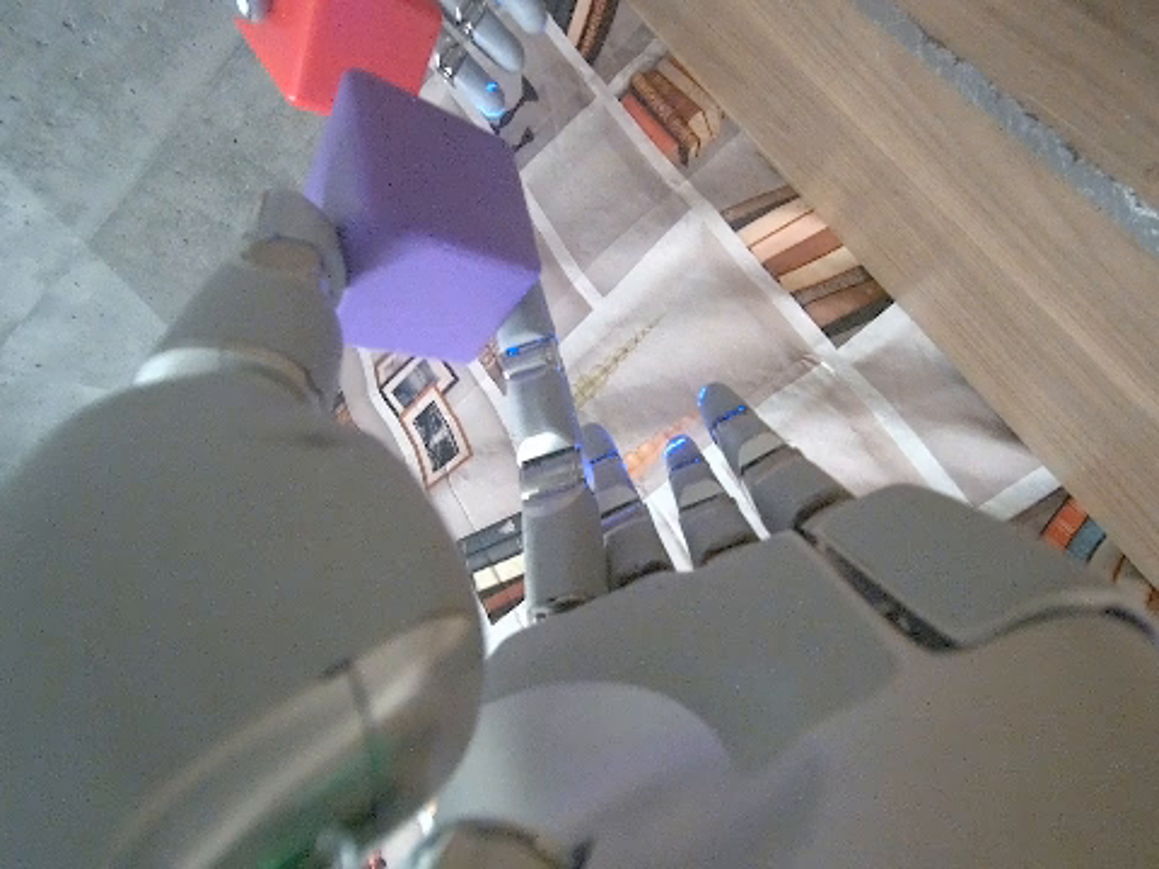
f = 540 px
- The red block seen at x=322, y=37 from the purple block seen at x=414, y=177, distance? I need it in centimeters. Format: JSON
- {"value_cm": 8.2}
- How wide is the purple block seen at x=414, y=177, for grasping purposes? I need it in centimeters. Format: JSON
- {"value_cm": 4.4}
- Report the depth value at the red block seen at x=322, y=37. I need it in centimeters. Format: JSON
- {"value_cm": 15.7}
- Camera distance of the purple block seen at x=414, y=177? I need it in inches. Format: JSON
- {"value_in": 4.6}
